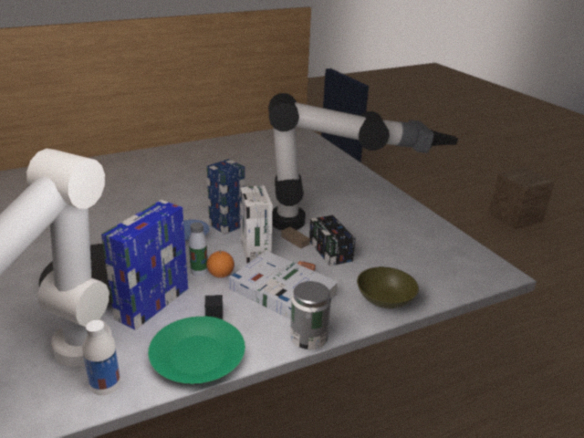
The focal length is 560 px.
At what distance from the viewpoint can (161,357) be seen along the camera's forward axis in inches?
42.56

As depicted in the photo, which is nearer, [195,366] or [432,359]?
[195,366]

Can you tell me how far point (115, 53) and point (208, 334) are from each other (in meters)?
1.10

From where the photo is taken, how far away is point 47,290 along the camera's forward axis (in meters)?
1.01

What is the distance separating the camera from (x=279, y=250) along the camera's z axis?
4.760 feet

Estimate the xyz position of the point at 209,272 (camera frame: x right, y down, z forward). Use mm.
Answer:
(-196, 127, 1321)

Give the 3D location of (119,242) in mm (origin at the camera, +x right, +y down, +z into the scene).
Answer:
(-332, 45, 1058)

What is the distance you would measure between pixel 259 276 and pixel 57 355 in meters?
0.46

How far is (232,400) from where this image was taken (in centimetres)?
221.0

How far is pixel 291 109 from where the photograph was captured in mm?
1369

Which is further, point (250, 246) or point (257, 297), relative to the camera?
point (250, 246)

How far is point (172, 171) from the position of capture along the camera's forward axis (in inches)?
72.85

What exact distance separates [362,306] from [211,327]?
13.54 inches

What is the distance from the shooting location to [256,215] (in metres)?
1.33

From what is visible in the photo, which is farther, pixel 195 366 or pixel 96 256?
pixel 96 256

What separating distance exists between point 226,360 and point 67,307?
317 mm

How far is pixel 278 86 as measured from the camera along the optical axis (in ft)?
7.05

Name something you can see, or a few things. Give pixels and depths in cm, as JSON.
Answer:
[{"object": "book", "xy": [275, 282], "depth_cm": 127.0}, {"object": "box", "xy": [331, 240], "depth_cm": 137.0}, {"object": "bottle", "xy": [100, 359], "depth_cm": 96.4}, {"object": "cube", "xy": [213, 306], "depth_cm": 118.0}]
